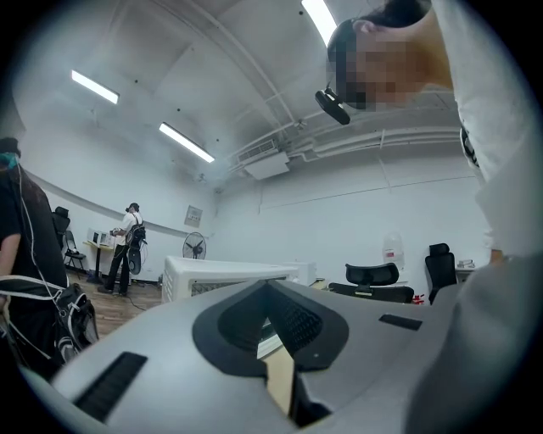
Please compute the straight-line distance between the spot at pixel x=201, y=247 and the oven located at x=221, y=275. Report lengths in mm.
2885 mm

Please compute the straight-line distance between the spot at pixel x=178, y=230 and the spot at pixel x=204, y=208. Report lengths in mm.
1123 mm

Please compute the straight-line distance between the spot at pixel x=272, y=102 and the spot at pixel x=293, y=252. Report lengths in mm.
2874 mm

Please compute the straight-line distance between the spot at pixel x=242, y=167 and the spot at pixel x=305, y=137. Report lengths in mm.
1698 mm

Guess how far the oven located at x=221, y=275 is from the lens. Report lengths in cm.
28.4 cm

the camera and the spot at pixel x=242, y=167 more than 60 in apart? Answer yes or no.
Yes

